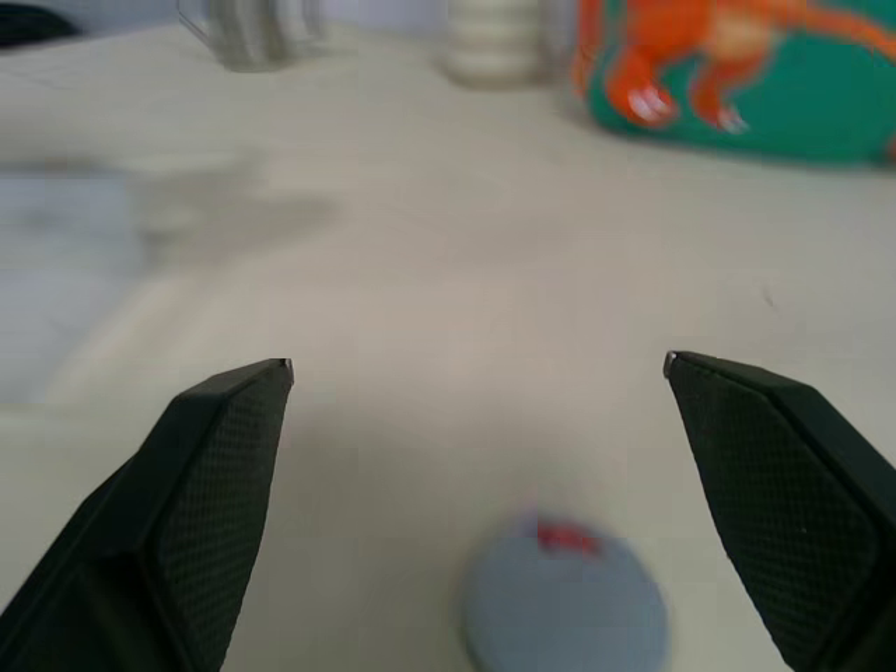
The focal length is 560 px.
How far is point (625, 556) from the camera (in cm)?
14.5
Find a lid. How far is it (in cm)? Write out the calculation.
Pixel: (567, 613)
Edges: (458, 591), (660, 591)
Span in the image = 660 - 458 = 202 px
Actual span ≈ 5.1 cm
Distance = focal length * actual span / span in the image = 560 * 5.1 / 202 = 14.1 cm
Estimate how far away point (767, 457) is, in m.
0.073
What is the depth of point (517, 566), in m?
0.146
